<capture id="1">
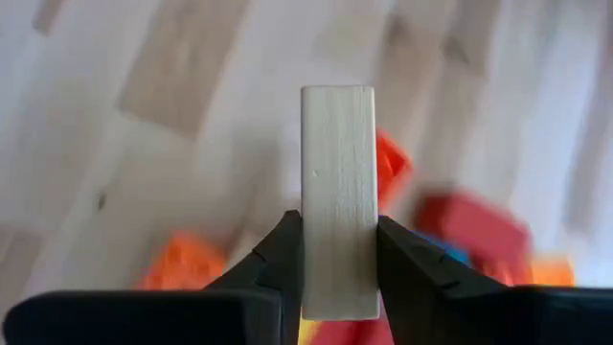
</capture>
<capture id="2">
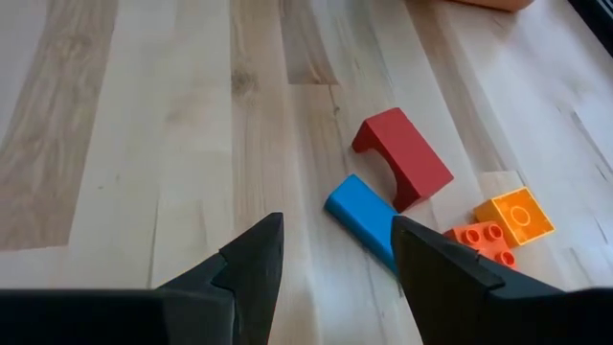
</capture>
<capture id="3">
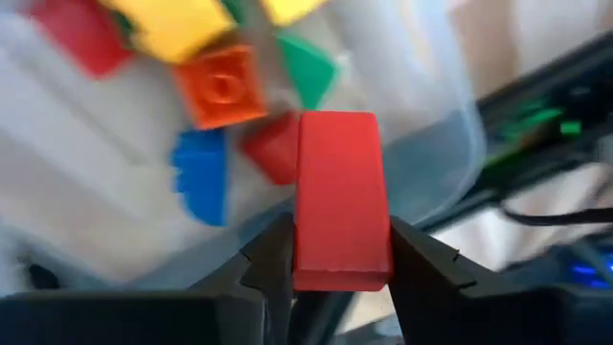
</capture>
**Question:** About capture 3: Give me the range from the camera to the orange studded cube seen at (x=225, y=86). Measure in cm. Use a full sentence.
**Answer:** From the lens, the orange studded cube seen at (x=225, y=86) is about 13.6 centimeters away.

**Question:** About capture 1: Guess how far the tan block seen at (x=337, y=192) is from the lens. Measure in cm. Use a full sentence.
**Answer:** The scene depth at the tan block seen at (x=337, y=192) is 10.0 centimeters.

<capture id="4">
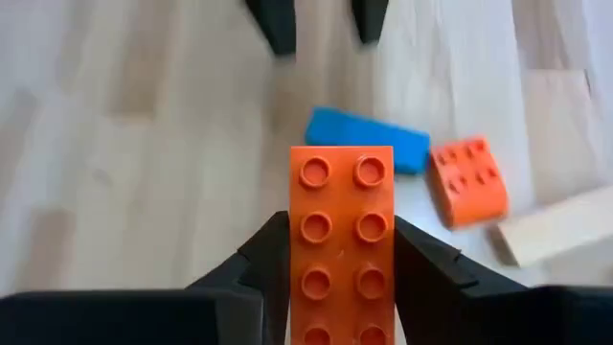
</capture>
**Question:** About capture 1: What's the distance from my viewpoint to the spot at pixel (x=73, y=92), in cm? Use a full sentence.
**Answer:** The range from the camera to the spot at pixel (x=73, y=92) is 16.5 centimeters.

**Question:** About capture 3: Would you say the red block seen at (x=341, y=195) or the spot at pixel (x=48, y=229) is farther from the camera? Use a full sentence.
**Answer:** Of the red block seen at (x=341, y=195) and the spot at pixel (x=48, y=229), the more distant from the viewpoint is the spot at pixel (x=48, y=229).

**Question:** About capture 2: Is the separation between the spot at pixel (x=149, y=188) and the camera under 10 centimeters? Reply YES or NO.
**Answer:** NO

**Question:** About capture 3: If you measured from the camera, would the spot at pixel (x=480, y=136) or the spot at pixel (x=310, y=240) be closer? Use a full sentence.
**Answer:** Comparing the spot at pixel (x=480, y=136) with the spot at pixel (x=310, y=240), the nearer to the camera is the spot at pixel (x=310, y=240).

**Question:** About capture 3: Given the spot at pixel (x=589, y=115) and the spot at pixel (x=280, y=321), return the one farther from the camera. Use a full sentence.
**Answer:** Seen from the camera, of the spot at pixel (x=589, y=115) and the spot at pixel (x=280, y=321) the further one is the spot at pixel (x=589, y=115).

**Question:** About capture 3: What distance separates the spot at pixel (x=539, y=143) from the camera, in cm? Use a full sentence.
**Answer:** The range from the camera to the spot at pixel (x=539, y=143) is 19.5 centimeters.

